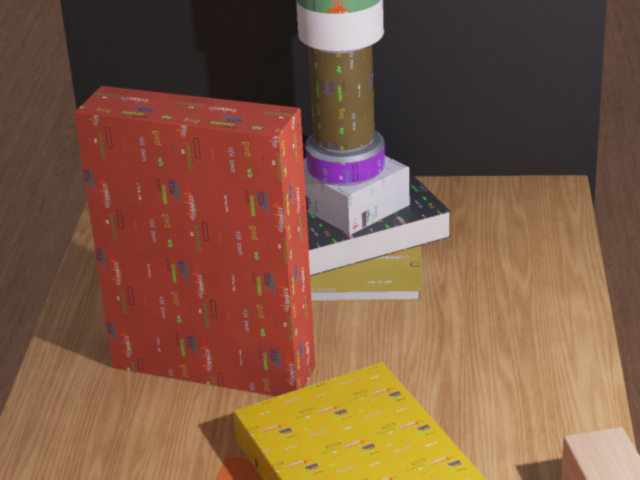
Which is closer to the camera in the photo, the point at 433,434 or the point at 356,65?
the point at 433,434

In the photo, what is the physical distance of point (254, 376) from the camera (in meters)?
1.402

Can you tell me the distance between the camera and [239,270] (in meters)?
1.340

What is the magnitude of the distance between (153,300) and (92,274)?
0.234 m

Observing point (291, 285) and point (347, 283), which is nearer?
point (291, 285)

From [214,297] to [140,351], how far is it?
117 mm

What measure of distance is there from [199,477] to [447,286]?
0.382 metres

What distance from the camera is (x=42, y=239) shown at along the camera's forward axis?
2.872 metres

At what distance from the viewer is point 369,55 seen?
1504 mm

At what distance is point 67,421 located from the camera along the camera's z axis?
139.0 centimetres

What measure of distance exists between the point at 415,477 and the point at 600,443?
15.9 centimetres

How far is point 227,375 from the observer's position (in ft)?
4.636

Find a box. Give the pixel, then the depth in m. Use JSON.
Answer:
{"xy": [200, 237], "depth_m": 1.335}

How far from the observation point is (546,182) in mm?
1734

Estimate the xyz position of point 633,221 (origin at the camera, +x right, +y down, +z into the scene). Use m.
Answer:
(0.607, -0.036, 2.826)

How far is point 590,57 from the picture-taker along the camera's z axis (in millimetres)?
1664

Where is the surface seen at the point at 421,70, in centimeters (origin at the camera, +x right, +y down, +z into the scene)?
(11.7, -19.6, 168.7)

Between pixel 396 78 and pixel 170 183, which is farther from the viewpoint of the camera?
pixel 396 78
